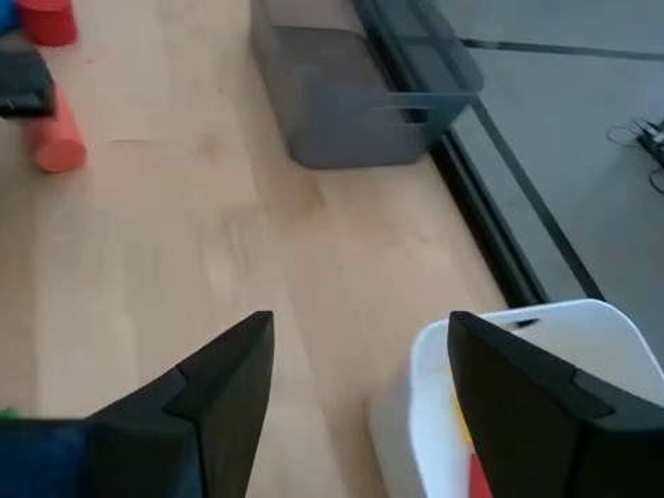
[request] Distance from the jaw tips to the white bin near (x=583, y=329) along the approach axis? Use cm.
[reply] 12.2 centimetres
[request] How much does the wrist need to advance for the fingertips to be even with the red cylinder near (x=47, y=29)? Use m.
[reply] 0.272 metres
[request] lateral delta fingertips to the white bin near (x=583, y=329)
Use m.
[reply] right: 0.136 metres
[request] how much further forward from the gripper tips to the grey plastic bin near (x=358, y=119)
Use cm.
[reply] 22.1 centimetres
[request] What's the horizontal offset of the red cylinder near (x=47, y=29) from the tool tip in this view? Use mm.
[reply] left: 215 millimetres
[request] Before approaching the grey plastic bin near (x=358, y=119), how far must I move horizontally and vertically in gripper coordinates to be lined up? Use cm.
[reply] right: 1.5 centimetres, up: 3.2 centimetres
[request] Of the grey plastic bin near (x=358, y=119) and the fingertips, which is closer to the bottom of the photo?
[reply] the fingertips
